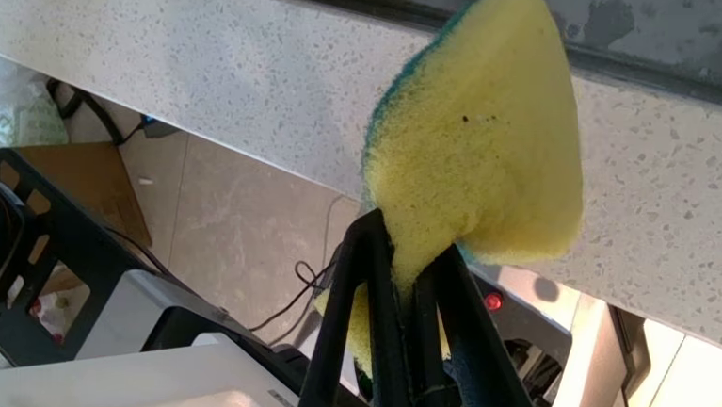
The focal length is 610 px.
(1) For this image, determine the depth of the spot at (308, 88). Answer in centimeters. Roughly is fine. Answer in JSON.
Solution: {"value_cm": 37}
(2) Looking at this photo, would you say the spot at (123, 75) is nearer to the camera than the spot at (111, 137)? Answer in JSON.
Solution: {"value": true}
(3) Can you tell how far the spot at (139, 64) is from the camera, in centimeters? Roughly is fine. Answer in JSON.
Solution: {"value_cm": 44}
